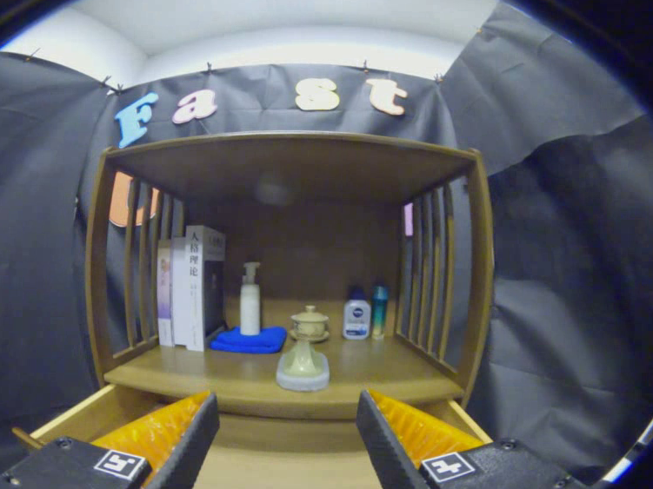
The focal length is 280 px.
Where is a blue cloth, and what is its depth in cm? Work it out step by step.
Location: (230, 341)
Endpoints: (212, 340), (284, 340)
Span in the image = 284 - 212 = 72 px
Actual span ~ 14.8 cm
Depth = focal length * actual span / span in the image = 280 * 14.8 / 72 = 57.6 cm
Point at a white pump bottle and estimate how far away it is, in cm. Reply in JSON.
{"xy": [249, 289], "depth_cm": 63.2}
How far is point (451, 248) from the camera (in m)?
0.396
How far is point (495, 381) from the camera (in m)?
0.716
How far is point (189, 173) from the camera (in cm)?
43.8
